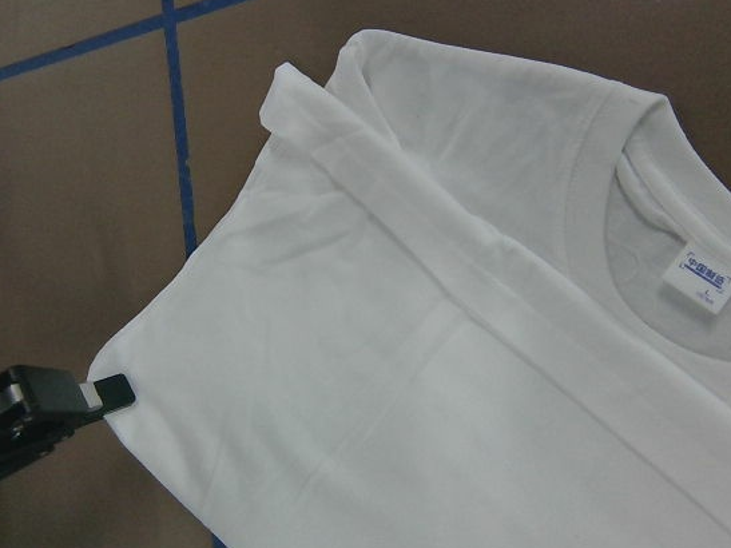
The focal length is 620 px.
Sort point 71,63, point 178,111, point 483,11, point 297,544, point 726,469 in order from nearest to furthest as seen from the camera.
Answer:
1. point 726,469
2. point 483,11
3. point 297,544
4. point 178,111
5. point 71,63

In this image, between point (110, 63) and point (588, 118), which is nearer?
point (588, 118)

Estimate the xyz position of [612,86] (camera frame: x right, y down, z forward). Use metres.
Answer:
(0.129, -0.098, 0.325)

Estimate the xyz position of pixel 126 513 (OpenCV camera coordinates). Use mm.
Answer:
(-171, 172, 442)

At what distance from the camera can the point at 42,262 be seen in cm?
46.7

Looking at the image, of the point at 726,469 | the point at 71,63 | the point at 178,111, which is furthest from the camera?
the point at 71,63

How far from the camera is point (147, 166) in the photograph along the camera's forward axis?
430 mm

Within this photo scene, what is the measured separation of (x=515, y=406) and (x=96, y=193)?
1.066ft

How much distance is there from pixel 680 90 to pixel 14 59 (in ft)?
1.536

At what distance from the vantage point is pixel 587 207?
33.1 centimetres

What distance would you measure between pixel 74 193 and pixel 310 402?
0.240 m

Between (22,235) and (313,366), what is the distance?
10.40 inches

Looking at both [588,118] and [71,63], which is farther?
[71,63]

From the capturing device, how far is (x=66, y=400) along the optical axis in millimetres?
342

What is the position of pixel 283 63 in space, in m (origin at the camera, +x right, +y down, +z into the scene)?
(-0.052, -0.134, 0.390)

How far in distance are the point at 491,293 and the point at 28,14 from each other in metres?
0.409

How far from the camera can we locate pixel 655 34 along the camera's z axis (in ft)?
1.048

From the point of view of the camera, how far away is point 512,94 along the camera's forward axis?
342mm

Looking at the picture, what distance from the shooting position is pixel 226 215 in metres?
0.409

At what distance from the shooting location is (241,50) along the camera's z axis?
15.80 inches

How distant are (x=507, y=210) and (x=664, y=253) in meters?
0.083

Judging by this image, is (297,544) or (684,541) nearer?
(684,541)

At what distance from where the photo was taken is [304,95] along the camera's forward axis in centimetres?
38.4
